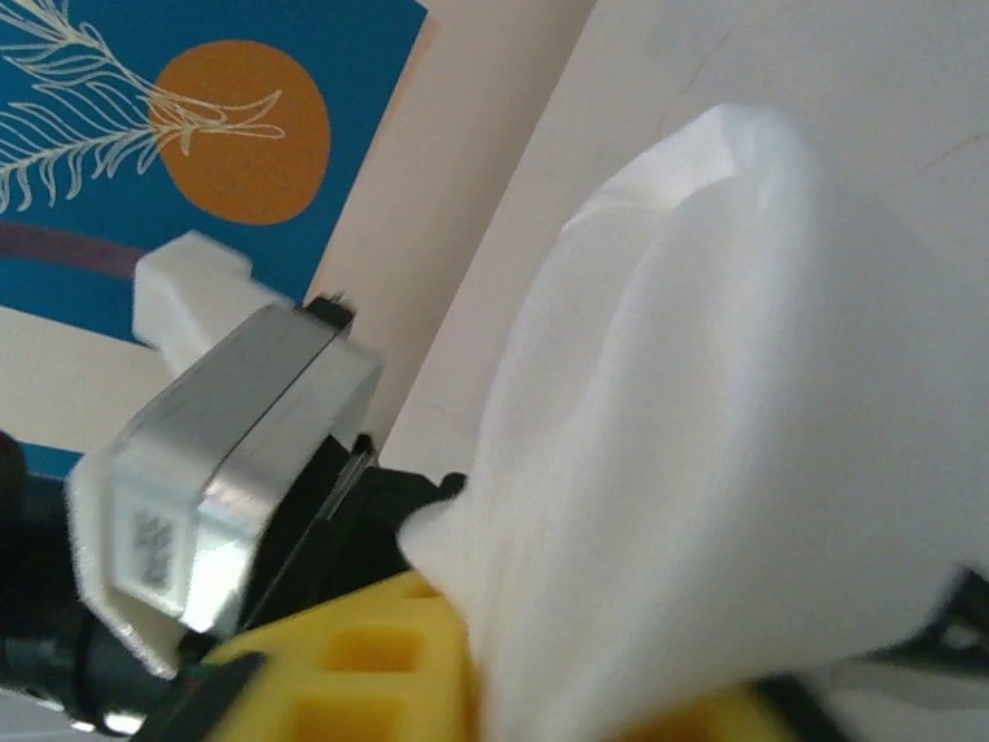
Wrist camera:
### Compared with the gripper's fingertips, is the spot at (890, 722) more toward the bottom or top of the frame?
Bottom

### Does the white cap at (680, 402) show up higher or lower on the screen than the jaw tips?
Higher

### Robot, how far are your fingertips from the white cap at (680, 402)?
About 45 mm

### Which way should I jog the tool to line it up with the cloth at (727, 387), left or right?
Right

